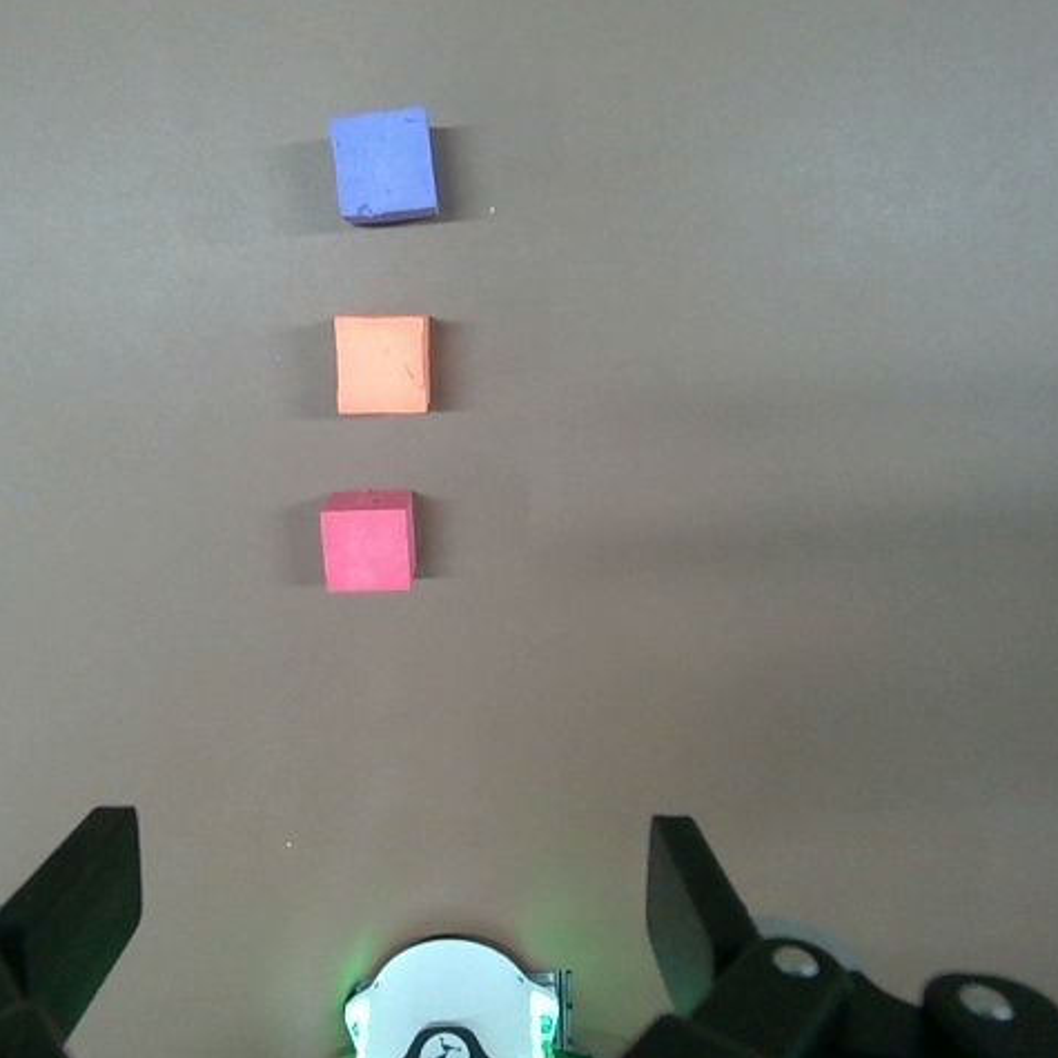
object width the small matte orange foam-like cube at pixel x=381, y=350 - 2.3 inches
the small pinkish-red foam cube at pixel x=366, y=526 / the small matte orange foam-like cube at pixel x=381, y=350 distance - 4.7 inches
